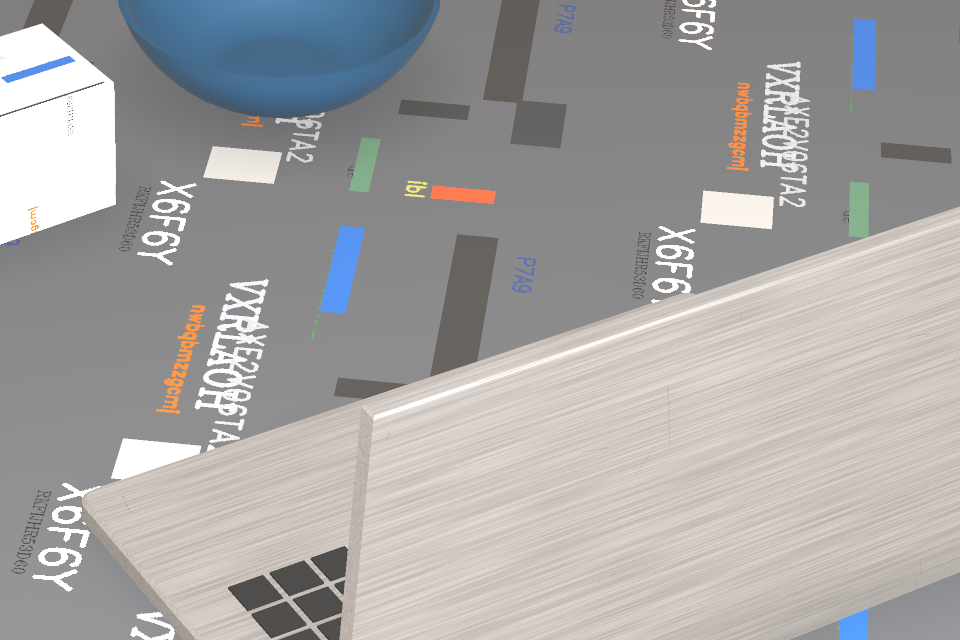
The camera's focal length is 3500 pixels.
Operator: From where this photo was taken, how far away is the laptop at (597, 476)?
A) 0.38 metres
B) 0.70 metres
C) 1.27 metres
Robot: C) 1.27 metres
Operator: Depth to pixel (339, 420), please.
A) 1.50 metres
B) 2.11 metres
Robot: A) 1.50 metres
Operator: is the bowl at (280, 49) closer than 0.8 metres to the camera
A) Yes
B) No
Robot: B) No
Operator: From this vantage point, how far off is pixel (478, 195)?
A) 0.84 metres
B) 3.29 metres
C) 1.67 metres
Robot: C) 1.67 metres
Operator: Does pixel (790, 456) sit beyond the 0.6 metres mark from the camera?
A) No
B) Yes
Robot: B) Yes
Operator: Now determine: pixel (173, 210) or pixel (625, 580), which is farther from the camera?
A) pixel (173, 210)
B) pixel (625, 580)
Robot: A) pixel (173, 210)
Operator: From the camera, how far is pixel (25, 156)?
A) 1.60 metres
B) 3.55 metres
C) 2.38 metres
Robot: A) 1.60 metres
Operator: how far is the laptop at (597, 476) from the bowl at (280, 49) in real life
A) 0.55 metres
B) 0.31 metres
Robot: A) 0.55 metres
